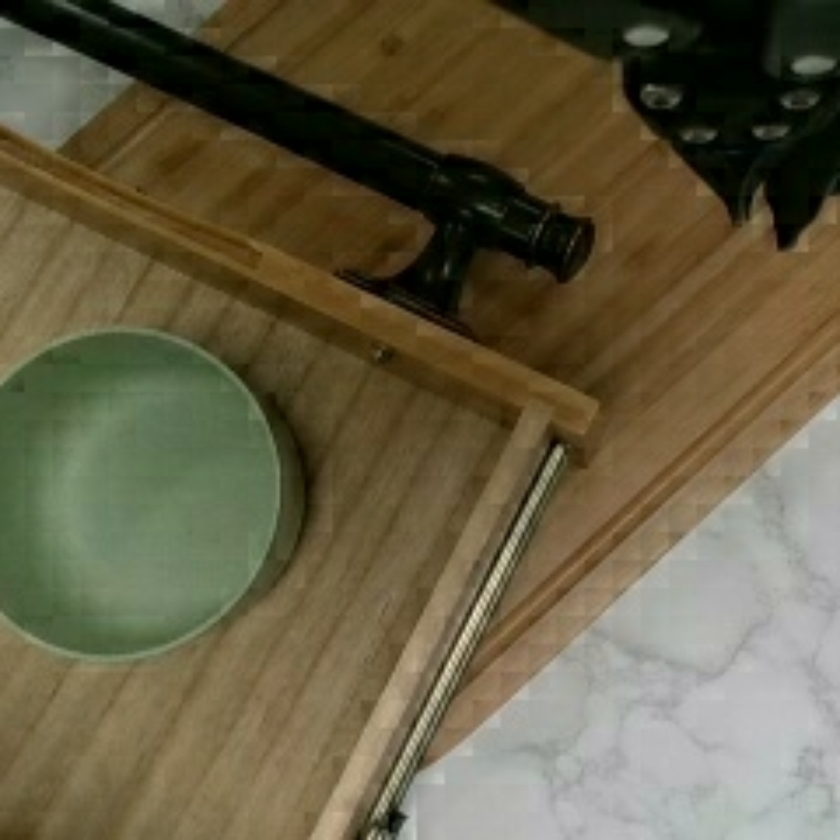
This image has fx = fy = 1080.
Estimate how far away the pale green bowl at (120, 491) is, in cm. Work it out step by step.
Actual span: about 11.7 cm
Edge pixels: (33, 357), (212, 625)
Span in the image = sqrt((212 - 33)^2 + (625 - 357)^2) = 322 px
Distance = focal length * actual span / span in the image = 1080 * 11.7 / 322 = 39.2 cm
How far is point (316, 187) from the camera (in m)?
0.45
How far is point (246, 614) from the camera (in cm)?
41.9
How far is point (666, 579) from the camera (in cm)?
44.2
